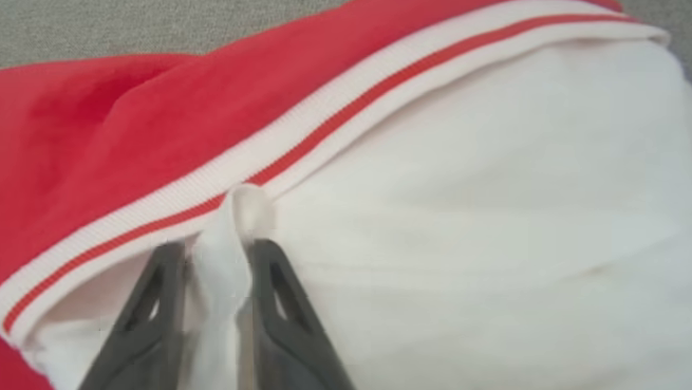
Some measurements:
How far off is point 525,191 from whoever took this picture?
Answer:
0.106 metres.
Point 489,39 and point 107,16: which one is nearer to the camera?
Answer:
Point 489,39.
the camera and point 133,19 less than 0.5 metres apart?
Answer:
Yep.
